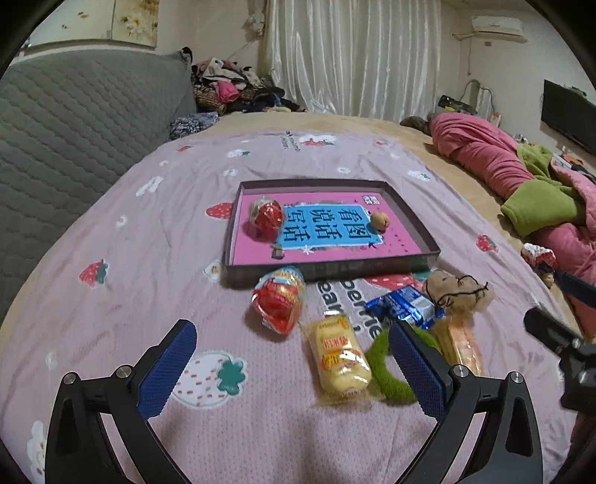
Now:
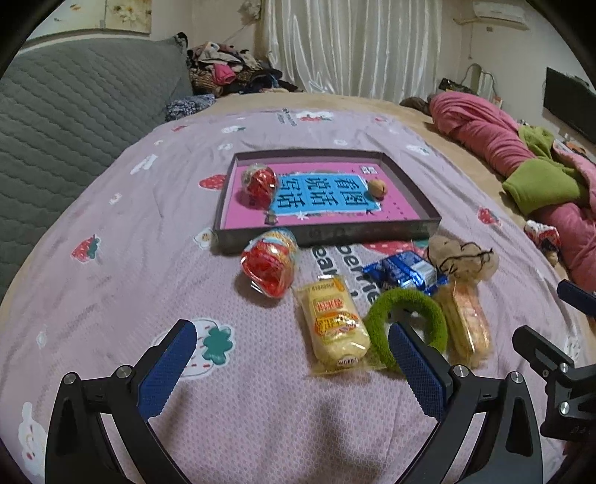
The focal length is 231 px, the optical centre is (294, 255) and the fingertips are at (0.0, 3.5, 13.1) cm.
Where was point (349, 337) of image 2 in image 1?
[353, 372]
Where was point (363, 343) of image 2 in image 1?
[365, 376]
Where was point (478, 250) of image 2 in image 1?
[475, 284]
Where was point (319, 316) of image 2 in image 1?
[326, 352]
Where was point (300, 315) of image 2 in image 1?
[307, 349]
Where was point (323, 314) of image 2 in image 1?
[329, 350]
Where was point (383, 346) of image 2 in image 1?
[383, 379]
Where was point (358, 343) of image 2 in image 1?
[361, 377]
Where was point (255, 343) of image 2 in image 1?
[266, 375]
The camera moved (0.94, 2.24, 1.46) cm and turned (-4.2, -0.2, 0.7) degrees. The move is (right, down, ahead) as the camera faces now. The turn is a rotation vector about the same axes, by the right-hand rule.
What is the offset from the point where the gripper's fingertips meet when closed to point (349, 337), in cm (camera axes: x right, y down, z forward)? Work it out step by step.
In image 1: (353, 372)
Lens distortion: too large to triangulate
Estimated depth ~ 16.2 cm
Right of the camera ~ 4.2 cm
Down from the camera ~ 6.2 cm
From the fingertips = (right, down, depth) - fingertips = (4.2, 6.2, 16.2) - (0.0, 3.5, 13.1) = (4.2, 2.7, 3.1) cm
Is that point where the fingertips would close? no
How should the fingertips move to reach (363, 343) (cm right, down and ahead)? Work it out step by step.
In image 1: (365, 376)
Lens distortion: too large to triangulate
Estimated depth ~ 16.0 cm
Right of the camera ~ 5.2 cm
Down from the camera ~ 6.7 cm
From the fingertips = (right, down, depth) - fingertips = (5.2, 6.7, 16.0) - (0.0, 3.5, 13.1) = (5.2, 3.2, 2.9) cm
Is that point where the fingertips would close? no
